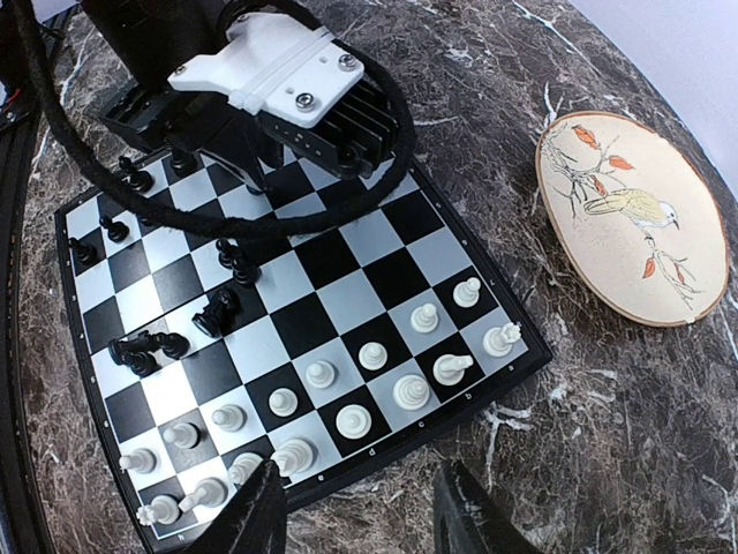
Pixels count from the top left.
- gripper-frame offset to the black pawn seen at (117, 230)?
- 174 mm to the left, 12 mm up, 175 mm forward.
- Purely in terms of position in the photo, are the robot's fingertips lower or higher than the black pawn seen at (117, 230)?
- Lower.
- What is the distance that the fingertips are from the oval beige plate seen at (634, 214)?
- About 301 mm.
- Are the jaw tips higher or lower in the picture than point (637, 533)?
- Higher.
